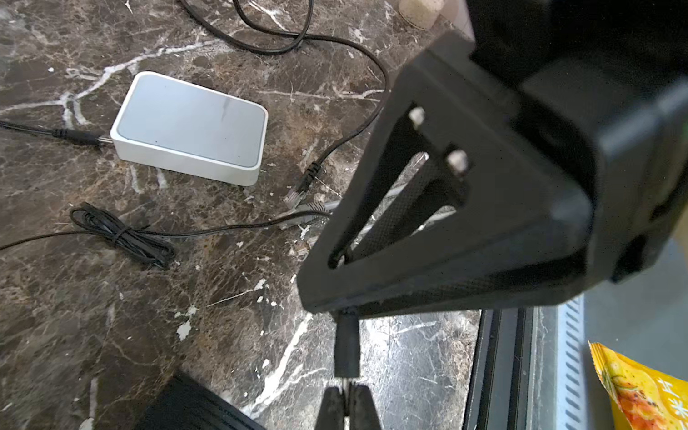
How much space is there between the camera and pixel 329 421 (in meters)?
0.07

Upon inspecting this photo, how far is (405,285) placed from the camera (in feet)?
0.27

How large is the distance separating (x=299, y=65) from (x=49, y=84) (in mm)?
220

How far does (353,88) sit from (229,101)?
0.16 m

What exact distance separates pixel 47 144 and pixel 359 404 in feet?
0.90

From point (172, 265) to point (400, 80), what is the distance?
0.638 feet

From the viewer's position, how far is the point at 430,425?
9.07 inches

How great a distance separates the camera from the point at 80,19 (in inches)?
10.85

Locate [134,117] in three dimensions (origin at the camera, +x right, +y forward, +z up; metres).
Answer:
(-0.154, 0.229, 0.066)

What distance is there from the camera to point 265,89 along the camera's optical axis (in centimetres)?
31.8

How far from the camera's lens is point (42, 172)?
0.690 ft

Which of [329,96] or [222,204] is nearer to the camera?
[222,204]

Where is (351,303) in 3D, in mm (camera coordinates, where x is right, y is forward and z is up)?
(2, 96, -26)

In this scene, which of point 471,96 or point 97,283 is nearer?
point 471,96

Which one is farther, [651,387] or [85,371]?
[651,387]

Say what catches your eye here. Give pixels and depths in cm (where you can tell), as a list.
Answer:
- white switch [189, 127]: 24.2 cm
- bundled cord [127, 238]
- plug [346, 349]: 10.0 cm

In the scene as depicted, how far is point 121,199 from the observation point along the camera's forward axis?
0.726 ft

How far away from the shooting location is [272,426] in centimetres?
19.3
